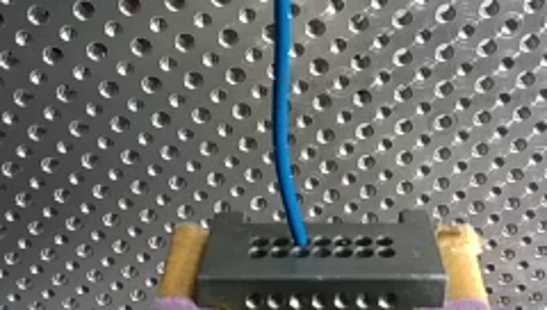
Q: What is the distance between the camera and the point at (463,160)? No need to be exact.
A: About 358 millimeters.
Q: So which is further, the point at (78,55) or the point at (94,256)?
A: The point at (94,256).
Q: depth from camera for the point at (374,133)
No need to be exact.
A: About 347 millimeters.
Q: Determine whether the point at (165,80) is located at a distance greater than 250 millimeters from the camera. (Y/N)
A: Y.
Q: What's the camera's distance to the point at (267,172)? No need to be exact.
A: About 359 millimeters.
